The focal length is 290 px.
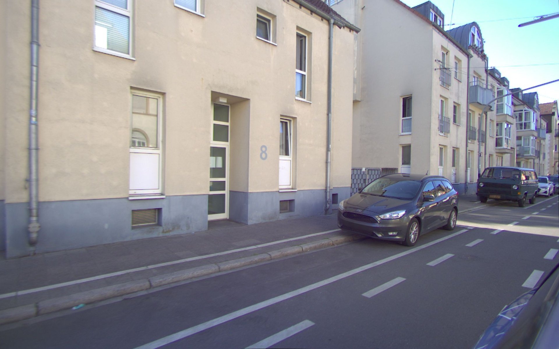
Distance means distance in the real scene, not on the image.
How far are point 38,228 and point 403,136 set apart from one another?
54.3ft

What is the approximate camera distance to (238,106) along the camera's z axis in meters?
8.23

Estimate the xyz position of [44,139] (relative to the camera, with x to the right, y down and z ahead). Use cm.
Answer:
(-399, -53, 498)

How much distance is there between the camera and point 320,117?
958 cm

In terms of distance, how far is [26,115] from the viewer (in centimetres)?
480

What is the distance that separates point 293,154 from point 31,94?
20.7 ft

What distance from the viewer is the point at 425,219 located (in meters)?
6.52

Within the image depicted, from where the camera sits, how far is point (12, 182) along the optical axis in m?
4.71

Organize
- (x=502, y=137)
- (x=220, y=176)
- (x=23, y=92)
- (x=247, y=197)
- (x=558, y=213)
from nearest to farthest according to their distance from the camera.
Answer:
(x=23, y=92), (x=247, y=197), (x=220, y=176), (x=558, y=213), (x=502, y=137)

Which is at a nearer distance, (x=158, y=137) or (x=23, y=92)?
(x=23, y=92)

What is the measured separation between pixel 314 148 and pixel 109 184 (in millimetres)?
5958

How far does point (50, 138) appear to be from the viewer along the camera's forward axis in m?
5.03

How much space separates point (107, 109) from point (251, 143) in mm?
3433

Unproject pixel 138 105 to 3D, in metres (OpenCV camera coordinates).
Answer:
(-2.93, -1.35, 6.17)

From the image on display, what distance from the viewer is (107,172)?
5590 mm

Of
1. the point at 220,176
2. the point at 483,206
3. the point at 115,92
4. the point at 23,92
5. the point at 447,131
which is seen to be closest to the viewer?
the point at 23,92

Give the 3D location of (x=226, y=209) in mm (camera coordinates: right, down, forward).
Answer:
(-1434, 1098, 8490)

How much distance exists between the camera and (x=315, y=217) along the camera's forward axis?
8.85 metres

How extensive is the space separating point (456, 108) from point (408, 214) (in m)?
15.9

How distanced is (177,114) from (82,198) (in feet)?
8.04

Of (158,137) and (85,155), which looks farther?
(158,137)

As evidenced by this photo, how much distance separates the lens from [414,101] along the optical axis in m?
16.1
